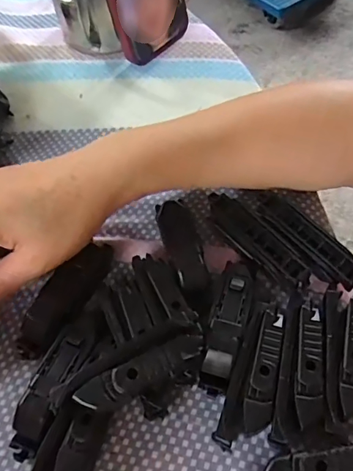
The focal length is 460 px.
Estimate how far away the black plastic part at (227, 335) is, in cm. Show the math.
Edge pixels: (241, 262), (215, 392)
Physical size: about 7.6 cm
Size in pixels = sqrt((241 - 215)^2 + (392 - 262)^2) = 133 px
Distance from the camera = focal length * physical size / size in pixels = 460 * 7.6 / 133 = 26.3 cm
